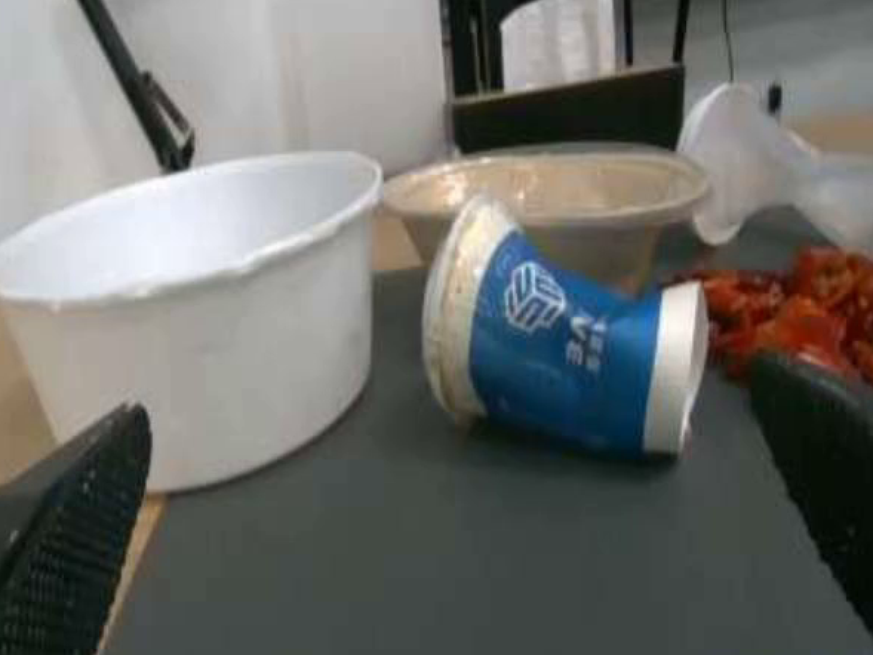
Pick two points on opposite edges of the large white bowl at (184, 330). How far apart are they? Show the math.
Actual size: about 18.2 cm
Edges: (29, 373), (372, 279)
Size in pixels = sqrt((372 - 29)^2 + (373 - 279)^2) = 356 px
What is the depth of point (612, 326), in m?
0.304
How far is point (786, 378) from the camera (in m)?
0.110
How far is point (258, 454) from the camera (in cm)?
37.5
